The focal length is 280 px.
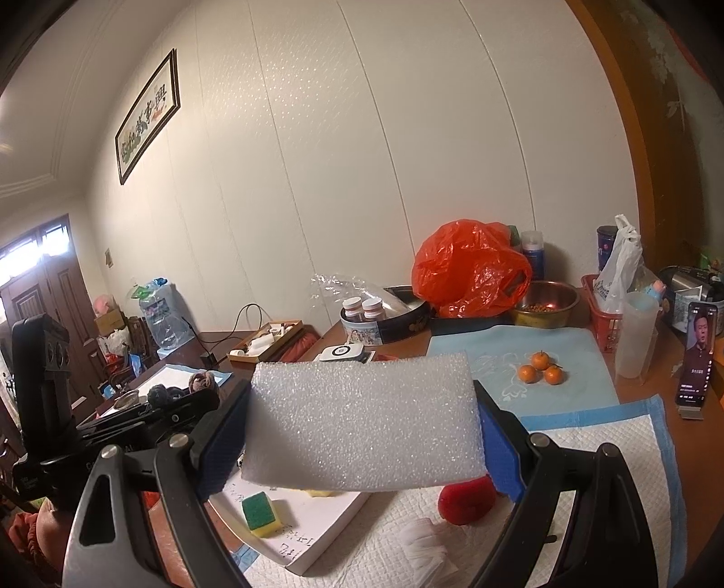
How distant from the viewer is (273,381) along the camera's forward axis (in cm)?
10.9

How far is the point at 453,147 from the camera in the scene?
673 mm

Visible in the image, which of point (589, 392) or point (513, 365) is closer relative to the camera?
point (589, 392)

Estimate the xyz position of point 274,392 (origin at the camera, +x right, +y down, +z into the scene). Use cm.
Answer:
(-3.5, 3.6, 10.6)

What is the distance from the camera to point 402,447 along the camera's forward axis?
0.091 m

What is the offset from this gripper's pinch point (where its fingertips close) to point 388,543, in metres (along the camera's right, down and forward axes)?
(0.032, 0.243, 0.109)

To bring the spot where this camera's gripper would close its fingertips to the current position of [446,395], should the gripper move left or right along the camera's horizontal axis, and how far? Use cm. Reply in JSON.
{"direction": "right", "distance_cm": 3.2}

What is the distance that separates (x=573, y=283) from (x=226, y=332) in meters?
1.563

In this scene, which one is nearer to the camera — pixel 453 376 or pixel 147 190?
pixel 453 376

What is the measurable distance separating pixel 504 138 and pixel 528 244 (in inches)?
12.16

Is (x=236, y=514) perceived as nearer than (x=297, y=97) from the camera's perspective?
Yes

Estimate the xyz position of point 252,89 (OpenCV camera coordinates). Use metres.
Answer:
(-0.431, -0.870, 0.808)

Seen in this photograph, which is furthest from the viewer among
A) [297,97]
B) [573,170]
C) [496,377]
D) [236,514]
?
[297,97]

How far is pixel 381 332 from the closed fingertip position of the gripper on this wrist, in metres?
0.567

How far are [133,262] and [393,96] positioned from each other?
2321 mm

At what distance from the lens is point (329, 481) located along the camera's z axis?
8.6 cm

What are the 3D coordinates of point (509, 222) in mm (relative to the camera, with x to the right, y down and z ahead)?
(430, -240, 697)

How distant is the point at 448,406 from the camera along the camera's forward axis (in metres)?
0.097

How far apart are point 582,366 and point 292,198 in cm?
100.7

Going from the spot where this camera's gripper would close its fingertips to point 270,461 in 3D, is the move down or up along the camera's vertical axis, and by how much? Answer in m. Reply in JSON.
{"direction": "down", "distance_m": 0.023}

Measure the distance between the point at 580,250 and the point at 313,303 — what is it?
98.3 cm

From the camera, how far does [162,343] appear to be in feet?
4.830

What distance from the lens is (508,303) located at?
0.530m

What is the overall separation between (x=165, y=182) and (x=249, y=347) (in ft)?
3.715

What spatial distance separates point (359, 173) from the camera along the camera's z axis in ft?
2.683

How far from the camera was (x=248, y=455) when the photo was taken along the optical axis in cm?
9.2

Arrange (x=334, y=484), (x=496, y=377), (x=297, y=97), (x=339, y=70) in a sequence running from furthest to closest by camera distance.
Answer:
(x=297, y=97), (x=339, y=70), (x=496, y=377), (x=334, y=484)
